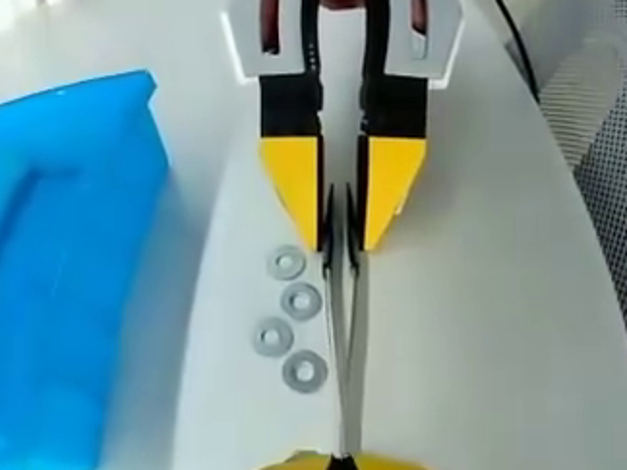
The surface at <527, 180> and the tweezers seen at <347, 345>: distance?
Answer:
12.4 cm.
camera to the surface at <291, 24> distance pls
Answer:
12.7 cm.
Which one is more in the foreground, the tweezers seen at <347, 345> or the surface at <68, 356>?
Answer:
The surface at <68, 356>.
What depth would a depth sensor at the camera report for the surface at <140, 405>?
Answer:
13.2 cm.
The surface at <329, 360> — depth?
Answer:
13.9 cm.
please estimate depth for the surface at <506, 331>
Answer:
14.1 cm.
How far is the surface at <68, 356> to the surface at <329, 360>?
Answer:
9.0 cm.
